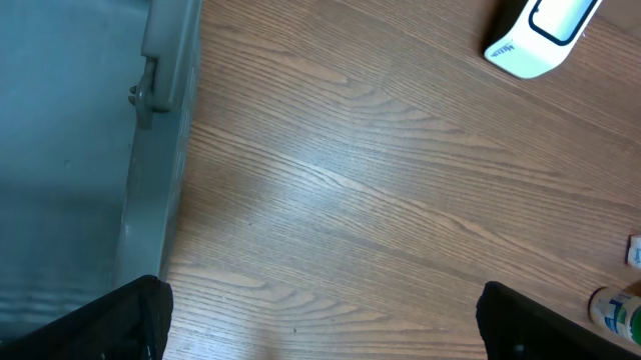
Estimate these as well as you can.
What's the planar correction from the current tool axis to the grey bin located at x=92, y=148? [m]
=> Shift 0.255 m to the left and 0.053 m down.
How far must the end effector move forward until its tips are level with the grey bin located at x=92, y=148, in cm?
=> 26.5 cm in the pointing direction.
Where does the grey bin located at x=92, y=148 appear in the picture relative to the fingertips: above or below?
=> The grey bin located at x=92, y=148 appears above the fingertips in the picture.
